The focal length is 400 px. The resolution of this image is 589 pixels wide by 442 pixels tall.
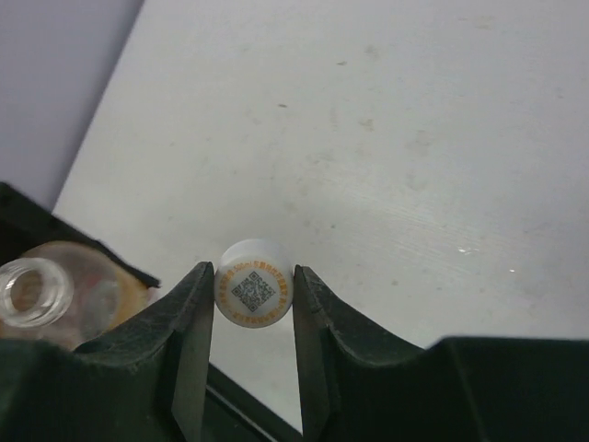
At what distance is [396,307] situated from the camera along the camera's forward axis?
427mm

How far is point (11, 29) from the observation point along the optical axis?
0.58 metres

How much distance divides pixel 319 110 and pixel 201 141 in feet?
0.62

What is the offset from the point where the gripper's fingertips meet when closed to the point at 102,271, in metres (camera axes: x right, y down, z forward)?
(-0.083, 0.008, 0.049)

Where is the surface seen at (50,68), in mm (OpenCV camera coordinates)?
(-418, -261, 645)

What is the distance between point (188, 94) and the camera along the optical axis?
62.3cm

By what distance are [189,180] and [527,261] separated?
0.43m

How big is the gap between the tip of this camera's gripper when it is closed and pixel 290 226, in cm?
35.1

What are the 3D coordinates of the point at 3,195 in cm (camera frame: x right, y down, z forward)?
(-17.8, -1.5, 22.8)

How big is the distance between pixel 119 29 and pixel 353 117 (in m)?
0.52

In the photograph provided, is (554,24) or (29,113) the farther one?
(29,113)

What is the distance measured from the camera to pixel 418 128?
1.497 feet

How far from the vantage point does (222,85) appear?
0.60m

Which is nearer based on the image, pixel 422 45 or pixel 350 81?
pixel 422 45

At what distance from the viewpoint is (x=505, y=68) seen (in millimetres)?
430

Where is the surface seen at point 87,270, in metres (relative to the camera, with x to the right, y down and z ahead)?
(-0.103, 0.025, 0.191)

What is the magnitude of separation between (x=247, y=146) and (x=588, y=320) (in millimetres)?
415

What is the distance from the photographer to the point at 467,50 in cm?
45.0

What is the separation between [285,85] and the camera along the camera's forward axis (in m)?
0.55

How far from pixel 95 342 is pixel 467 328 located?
0.39 metres

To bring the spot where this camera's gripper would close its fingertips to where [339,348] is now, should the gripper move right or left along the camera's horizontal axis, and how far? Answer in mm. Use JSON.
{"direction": "right", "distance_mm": 24}

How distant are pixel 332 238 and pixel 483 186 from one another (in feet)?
0.54

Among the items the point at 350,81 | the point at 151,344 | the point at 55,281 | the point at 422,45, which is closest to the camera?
the point at 151,344

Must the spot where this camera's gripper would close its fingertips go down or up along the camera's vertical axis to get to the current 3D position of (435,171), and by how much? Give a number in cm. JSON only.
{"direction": "up", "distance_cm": 7.0}

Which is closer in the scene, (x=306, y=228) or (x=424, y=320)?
(x=424, y=320)

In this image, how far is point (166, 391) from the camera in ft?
0.23

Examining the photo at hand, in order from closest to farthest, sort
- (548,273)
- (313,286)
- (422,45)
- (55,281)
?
(313,286)
(55,281)
(548,273)
(422,45)
